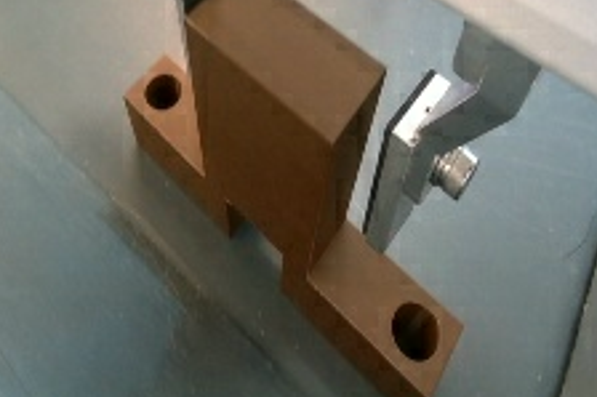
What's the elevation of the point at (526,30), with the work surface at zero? 0.148 m
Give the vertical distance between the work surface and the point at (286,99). 0.098 m
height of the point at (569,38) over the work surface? 0.150 m
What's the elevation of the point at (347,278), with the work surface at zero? 0.028 m
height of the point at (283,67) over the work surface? 0.099 m
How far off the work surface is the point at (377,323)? 0.028 m
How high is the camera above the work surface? 0.191 m
